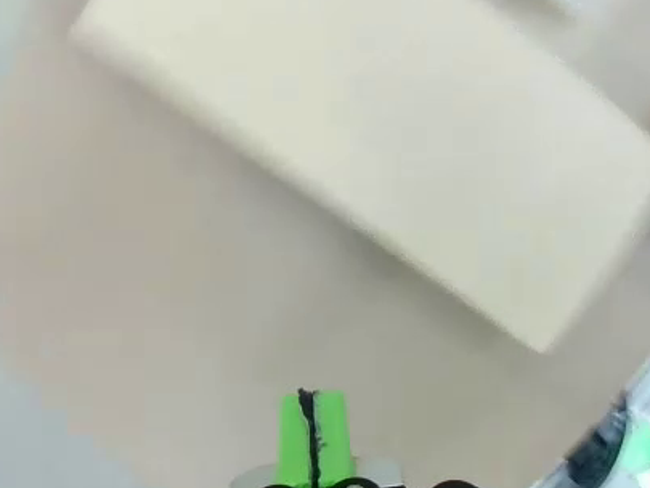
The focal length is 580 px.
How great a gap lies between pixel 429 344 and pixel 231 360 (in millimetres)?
161

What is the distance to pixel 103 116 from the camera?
448mm

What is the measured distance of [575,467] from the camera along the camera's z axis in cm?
54.7

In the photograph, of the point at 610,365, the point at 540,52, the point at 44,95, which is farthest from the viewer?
the point at 44,95

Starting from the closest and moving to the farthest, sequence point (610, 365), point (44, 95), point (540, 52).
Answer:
point (540, 52)
point (610, 365)
point (44, 95)

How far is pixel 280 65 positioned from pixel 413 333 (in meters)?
0.229

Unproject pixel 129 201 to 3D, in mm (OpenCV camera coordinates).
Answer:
(-160, -36, 458)

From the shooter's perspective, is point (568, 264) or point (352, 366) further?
point (352, 366)

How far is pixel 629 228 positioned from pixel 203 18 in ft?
0.854

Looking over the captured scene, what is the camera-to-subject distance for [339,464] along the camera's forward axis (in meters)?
0.124

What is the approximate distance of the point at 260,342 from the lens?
459mm

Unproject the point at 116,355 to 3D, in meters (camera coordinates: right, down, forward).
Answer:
(-0.186, 0.100, 0.490)

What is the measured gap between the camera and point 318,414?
142 millimetres

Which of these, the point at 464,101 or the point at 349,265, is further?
the point at 349,265

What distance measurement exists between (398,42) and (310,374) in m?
0.271

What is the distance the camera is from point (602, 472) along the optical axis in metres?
0.532

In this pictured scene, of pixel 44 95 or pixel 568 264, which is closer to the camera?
pixel 568 264

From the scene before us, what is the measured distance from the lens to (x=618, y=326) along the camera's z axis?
401 mm

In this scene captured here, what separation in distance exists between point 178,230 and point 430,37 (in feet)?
0.846

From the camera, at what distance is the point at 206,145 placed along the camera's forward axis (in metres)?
0.436

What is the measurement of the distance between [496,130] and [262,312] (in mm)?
242

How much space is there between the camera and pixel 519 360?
42.1 centimetres

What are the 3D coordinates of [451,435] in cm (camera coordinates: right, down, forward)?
(10.4, 15.3, 44.3)
